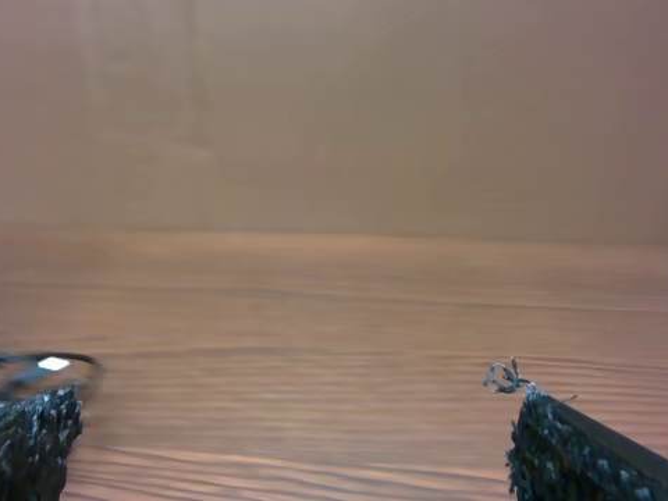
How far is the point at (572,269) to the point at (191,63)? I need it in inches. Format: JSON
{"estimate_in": 21.0}
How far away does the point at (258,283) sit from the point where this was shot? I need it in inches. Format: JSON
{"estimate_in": 20.0}
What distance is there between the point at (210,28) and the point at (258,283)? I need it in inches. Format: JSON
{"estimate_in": 12.3}
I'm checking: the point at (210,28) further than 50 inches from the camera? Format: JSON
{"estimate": false}
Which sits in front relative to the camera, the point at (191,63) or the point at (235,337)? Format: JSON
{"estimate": "point at (235,337)"}
